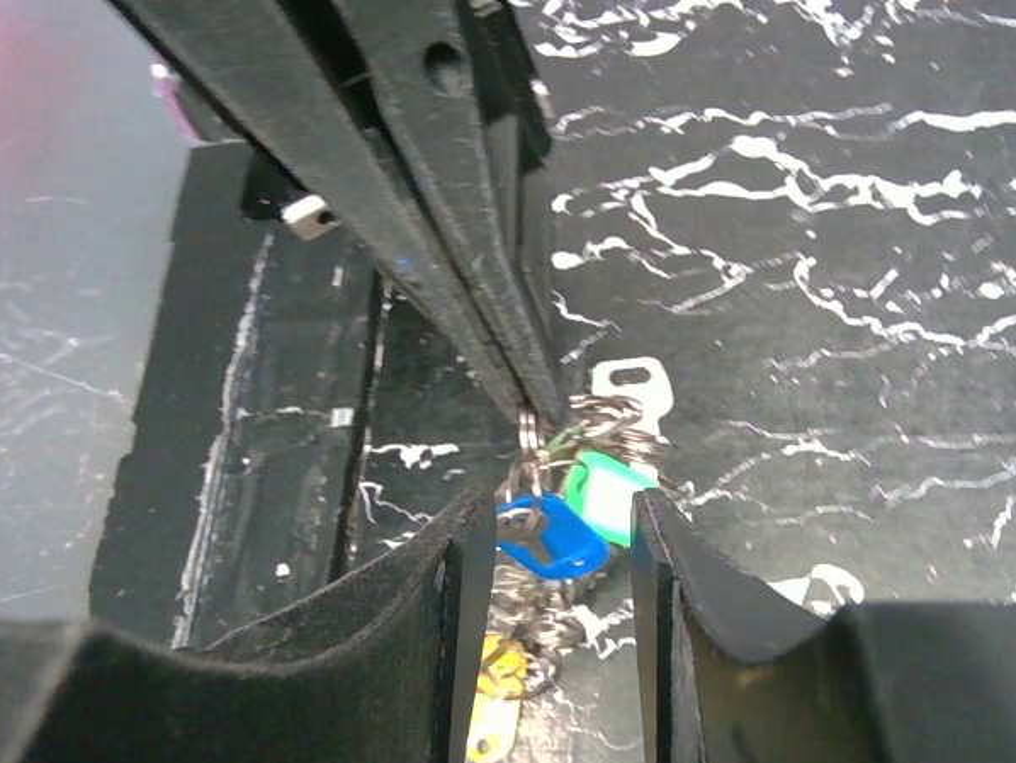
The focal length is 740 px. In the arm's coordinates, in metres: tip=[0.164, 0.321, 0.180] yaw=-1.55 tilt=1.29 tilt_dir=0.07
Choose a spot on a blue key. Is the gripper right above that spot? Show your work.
Blue key: at (573, 544)
Going straight down, the gripper lands at: (585, 542)
Offset right in the picture ≈ -0.003 m
Offset up in the picture ≈ 0.000 m
Picture right, in the arm's axes = (cos(yaw), sin(yaw)) = (cos(-1.55), sin(-1.55)) = (0.021, -1.000)
Picture up, in the arm's axes = (-sin(yaw), cos(yaw)) = (1.000, 0.021)
Move = offset right × picture right + offset up × picture up = -0.003 × (0.021, -1.000) + 0.000 × (1.000, 0.021) = (0.000, 0.003) m
Goal = tip + move = (0.164, 0.321) + (0.000, 0.003) = (0.164, 0.324) m
Distance to move = √(0.000² + 0.003²) = 0.003 m
Lined up (within 0.02 m)? 0.003 < 0.02, so yes
